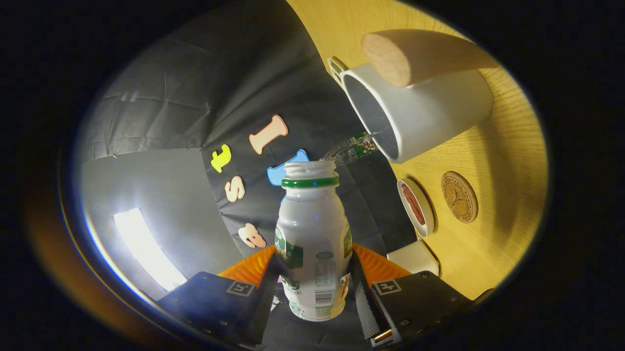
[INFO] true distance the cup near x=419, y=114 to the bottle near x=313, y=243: 97 mm
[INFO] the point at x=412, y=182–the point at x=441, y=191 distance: 132 mm
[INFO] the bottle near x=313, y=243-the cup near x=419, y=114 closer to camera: The cup
